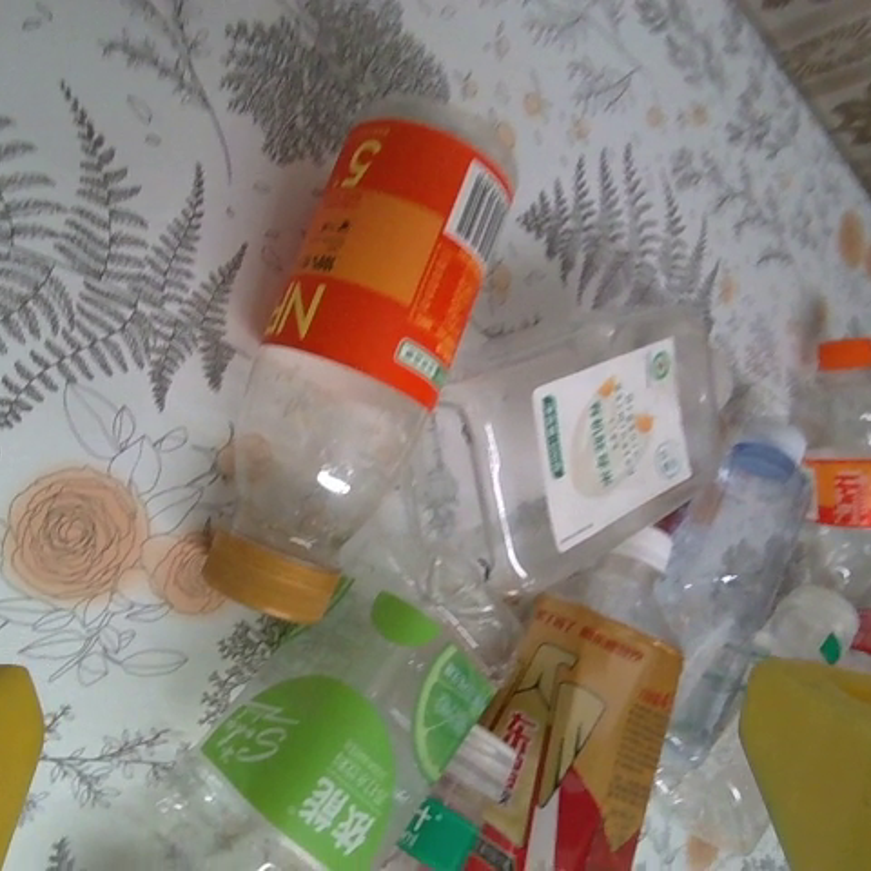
gripper-frame in-plane gripper move to the green-labelled bottle at pixel (318, 772): left: 18 millimeters, down: 97 millimeters
gripper nearer the white label at pixel (588, 445) vs the orange-labelled bottle at pixel (380, 273): the orange-labelled bottle
sideways and up-down end effector shift to the red-and-gold tea bottle at pixel (579, 728): right: 73 millimeters, down: 139 millimeters
side offset from the jaws to the orange-capped bottle at pixel (855, 463): right: 282 millimeters
end effector advance needed to reach the orange-capped bottle at pixel (855, 463): 299 millimeters
approach-axis distance from the gripper tips to the red-and-gold tea bottle at pixel (579, 728): 118 millimeters
